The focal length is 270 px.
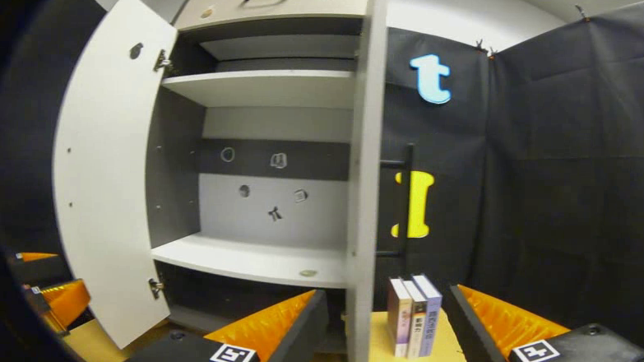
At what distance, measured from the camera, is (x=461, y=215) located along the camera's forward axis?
1.050 m

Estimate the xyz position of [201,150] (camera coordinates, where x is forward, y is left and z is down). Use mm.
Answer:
(763, 384, -101)

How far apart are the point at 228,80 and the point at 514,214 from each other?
1.137 meters

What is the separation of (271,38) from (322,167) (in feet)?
1.400

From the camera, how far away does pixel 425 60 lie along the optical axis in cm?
102.5

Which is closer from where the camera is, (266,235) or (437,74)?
(266,235)

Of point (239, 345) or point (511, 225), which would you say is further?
point (511, 225)

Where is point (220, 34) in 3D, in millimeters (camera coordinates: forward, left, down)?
(535, 283, -404)

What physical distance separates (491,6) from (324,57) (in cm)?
145.4

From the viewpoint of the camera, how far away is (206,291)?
0.748 metres

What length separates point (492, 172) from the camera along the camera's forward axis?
100.4cm

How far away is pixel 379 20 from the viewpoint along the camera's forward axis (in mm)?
199

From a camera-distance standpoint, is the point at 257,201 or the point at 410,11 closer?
the point at 257,201

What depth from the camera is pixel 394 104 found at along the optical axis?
104.3 centimetres

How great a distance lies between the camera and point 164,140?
0.583 meters

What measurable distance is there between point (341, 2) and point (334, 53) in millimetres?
228

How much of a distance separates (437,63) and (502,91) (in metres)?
0.357

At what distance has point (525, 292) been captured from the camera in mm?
722

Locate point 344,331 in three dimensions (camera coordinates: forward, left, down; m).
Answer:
(0.598, -0.034, 0.459)

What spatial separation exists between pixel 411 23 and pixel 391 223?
3.826ft

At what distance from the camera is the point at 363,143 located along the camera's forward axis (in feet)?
0.673

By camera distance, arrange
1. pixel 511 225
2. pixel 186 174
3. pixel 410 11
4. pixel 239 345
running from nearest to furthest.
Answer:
pixel 239 345 → pixel 186 174 → pixel 511 225 → pixel 410 11

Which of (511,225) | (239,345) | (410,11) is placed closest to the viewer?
(239,345)
